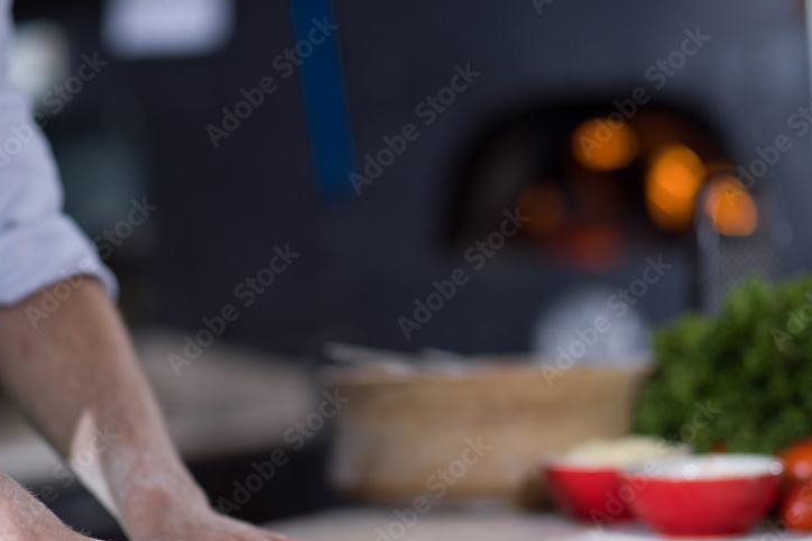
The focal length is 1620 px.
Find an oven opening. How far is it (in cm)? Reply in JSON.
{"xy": [599, 183], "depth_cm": 340.5}
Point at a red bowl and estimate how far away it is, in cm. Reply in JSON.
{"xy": [704, 493], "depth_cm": 115.6}
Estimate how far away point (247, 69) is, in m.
3.606
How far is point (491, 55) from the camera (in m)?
3.297
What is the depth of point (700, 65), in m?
3.065
